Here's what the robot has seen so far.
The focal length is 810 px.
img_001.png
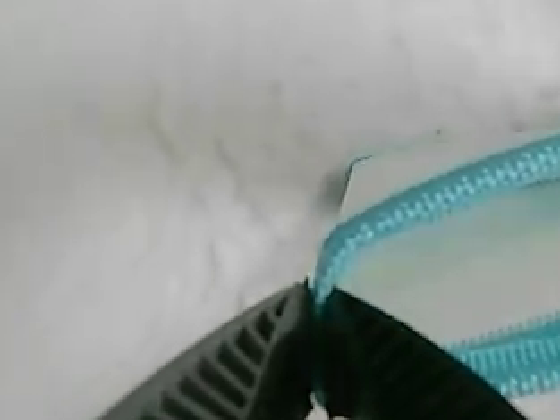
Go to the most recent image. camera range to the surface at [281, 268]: 12.0 inches.
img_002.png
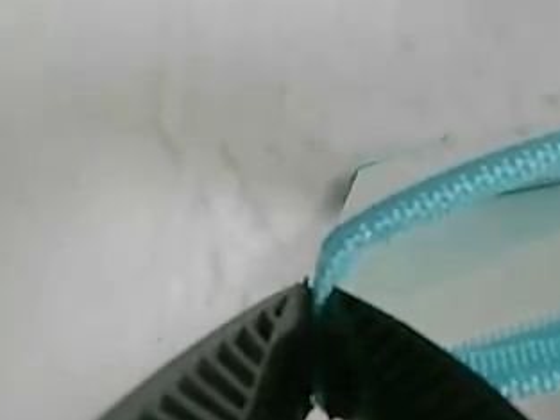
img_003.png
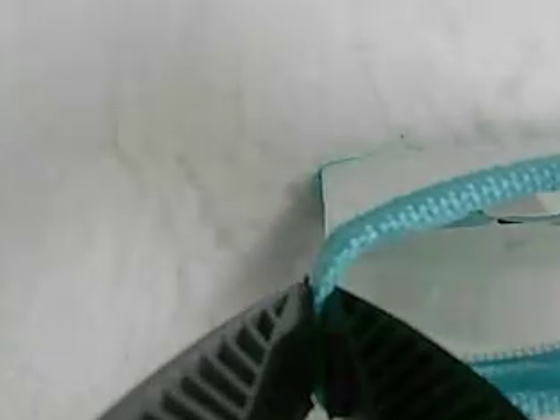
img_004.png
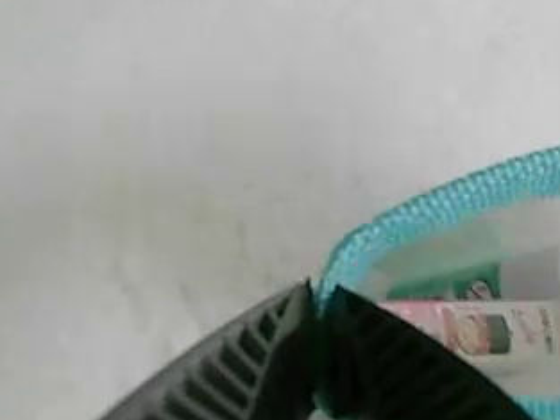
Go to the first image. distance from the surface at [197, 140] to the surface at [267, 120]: 1.1 inches.
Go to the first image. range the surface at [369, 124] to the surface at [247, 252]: 2.6 inches.
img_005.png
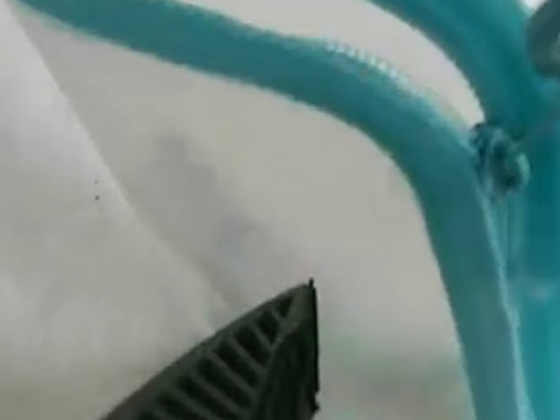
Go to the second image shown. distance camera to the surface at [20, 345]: 12.2 inches.
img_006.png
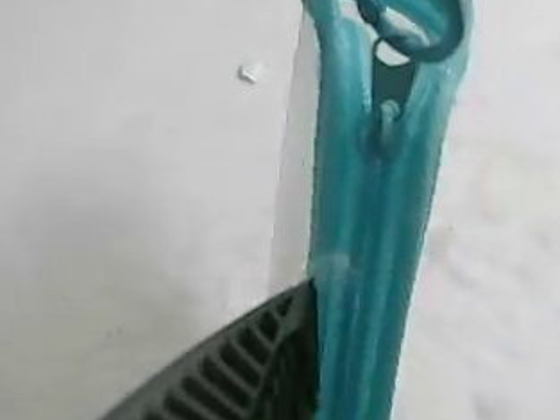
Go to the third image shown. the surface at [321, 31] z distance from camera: 12.0 inches.
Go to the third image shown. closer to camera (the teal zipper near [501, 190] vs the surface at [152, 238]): The teal zipper near [501, 190].
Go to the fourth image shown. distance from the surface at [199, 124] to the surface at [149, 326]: 3.2 inches.
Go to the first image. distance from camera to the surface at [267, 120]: 12.1 inches.
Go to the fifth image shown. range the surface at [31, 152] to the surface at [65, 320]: 2.3 inches.
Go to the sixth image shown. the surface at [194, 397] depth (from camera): 4.1 inches.
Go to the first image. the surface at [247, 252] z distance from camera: 12.1 inches.
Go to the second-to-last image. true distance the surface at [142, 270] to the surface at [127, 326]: 0.8 inches.
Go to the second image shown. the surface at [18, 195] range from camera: 12.1 inches.
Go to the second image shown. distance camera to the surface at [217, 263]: 12.0 inches.
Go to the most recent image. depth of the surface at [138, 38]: 15.7 inches.
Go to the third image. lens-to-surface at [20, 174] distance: 12.2 inches.
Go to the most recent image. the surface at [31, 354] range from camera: 13.7 inches.
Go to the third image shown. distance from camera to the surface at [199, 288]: 12.1 inches.
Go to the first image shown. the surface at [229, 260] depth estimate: 12.1 inches.
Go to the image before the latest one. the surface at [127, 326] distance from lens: 11.6 inches.
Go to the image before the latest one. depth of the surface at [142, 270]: 11.7 inches.
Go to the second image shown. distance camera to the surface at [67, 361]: 12.1 inches.
